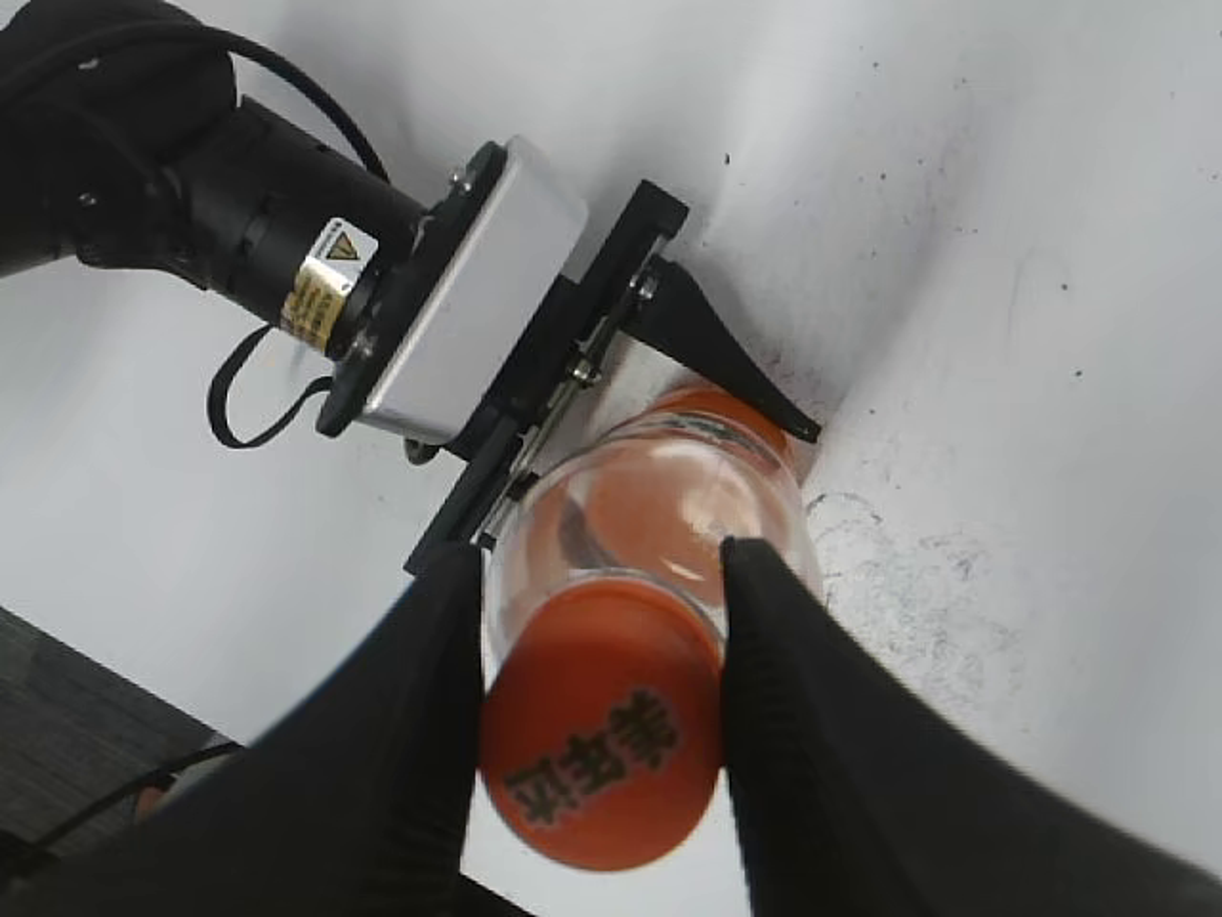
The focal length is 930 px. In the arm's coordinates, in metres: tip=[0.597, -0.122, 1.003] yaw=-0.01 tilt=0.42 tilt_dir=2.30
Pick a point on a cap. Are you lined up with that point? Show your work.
Cap: pixel (602, 726)
Where the gripper would land: (606, 620)
Error right in the picture ~ 0.004 m
Error up in the picture ~ -0.007 m
Picture right, in the arm's axes = (cos(yaw), sin(yaw)) = (cos(-0.01), sin(-0.01)) = (1.000, -0.010)
Picture up, in the arm's axes = (-sin(yaw), cos(yaw)) = (0.010, 1.000)
Move = error right * picture right + error up * picture up = 0.004 * (1.000, -0.010) + (-0.007) * (0.010, 1.000) = (0.004, -0.007) m
Goal = tip + move = (0.597, -0.122) + (0.004, -0.007) = (0.601, -0.129) m
Distance to move = sqrt(0.004**2 + (-0.007)**2) = 0.008 m
Lined up (within 0.02 m)? 0.008 < 0.02, so yes
